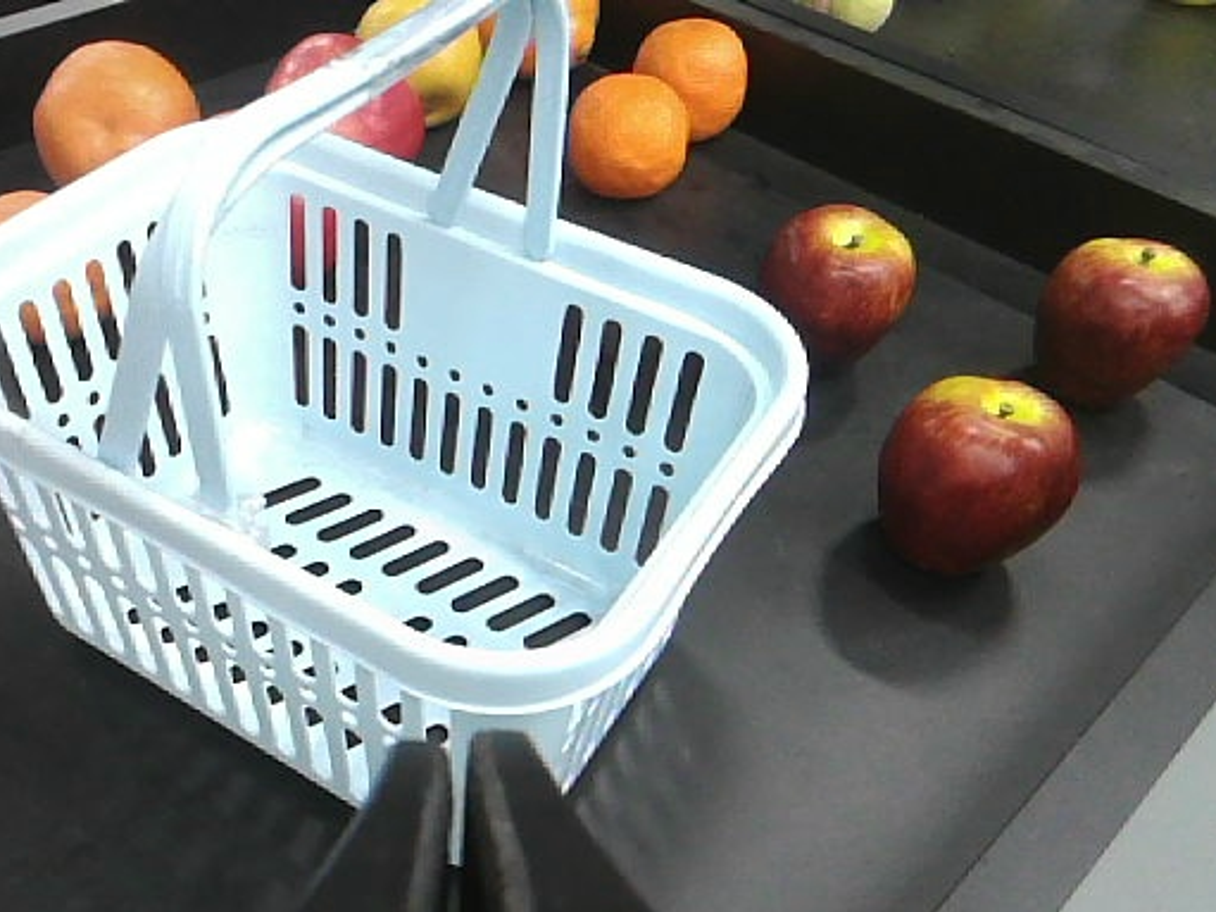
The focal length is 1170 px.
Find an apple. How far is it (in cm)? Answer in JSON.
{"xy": [979, 463], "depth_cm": 47.3}
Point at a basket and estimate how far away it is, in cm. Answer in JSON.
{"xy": [381, 453], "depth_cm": 54.3}
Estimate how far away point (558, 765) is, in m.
0.369
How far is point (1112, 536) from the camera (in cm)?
54.4
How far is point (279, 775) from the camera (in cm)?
43.9
